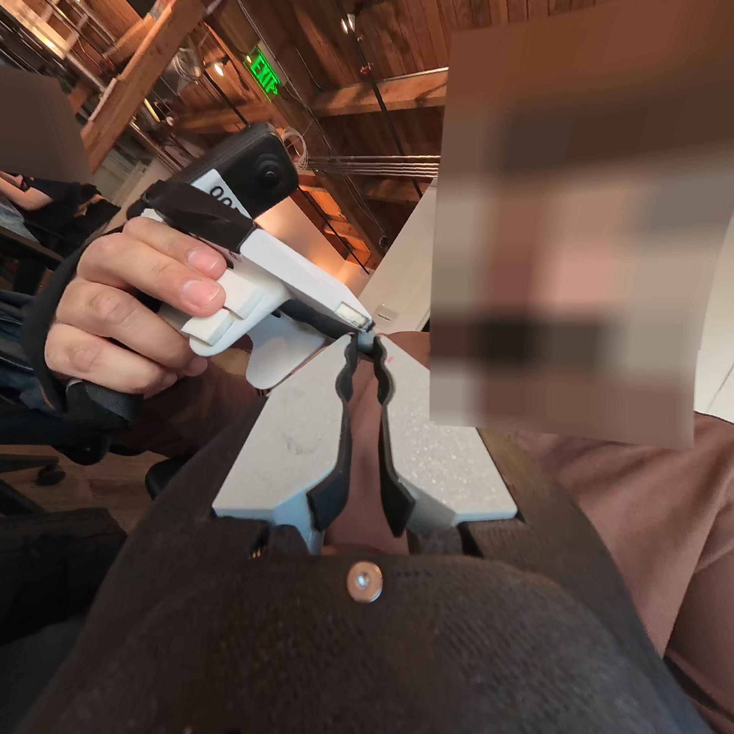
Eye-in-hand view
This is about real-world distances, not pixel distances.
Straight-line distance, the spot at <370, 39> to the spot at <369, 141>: 1.0 meters.
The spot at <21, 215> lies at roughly 2.0 meters from the camera.
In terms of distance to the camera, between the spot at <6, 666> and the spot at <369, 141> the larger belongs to the spot at <369, 141>.
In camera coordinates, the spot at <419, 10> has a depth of 2.3 meters.
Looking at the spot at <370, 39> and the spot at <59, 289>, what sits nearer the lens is the spot at <59, 289>.
